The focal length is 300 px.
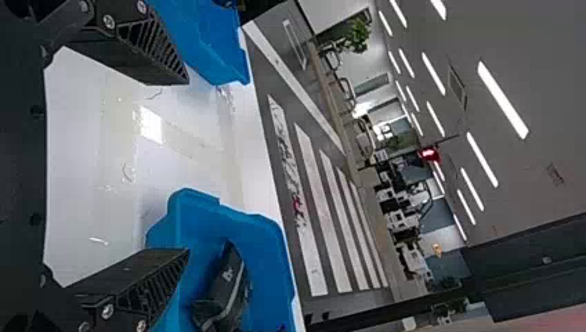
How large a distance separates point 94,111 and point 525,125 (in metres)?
4.707

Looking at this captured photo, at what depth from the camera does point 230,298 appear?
1.194 feet

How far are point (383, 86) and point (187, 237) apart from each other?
8.790 metres

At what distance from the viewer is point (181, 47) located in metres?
0.533

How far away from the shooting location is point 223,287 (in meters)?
0.368

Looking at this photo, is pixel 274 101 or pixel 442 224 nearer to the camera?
pixel 274 101

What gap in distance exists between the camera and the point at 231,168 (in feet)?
1.923

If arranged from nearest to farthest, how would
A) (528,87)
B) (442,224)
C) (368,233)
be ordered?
(528,87) < (368,233) < (442,224)

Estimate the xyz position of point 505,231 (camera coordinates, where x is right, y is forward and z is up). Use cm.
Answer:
(453.6, 650.4, -146.7)

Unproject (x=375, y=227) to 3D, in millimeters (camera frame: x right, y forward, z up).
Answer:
(1836, 7102, -1490)

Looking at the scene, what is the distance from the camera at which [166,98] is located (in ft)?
1.599

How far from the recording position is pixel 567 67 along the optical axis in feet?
8.839

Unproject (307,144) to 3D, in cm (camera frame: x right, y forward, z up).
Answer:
(14.2, 435.2, 29.1)

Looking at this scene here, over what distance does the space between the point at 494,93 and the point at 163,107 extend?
16.079 ft

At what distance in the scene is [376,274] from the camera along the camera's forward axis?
17.681ft

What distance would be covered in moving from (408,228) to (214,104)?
1004.6cm

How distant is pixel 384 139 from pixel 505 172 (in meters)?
3.906

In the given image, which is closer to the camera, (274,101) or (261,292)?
(261,292)

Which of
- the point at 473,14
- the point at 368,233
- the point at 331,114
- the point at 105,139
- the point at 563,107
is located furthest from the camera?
the point at 331,114

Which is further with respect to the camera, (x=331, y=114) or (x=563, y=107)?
(x=331, y=114)

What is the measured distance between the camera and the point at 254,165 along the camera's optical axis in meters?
0.691

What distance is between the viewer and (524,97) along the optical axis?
11.802 feet

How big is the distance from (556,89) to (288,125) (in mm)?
2845
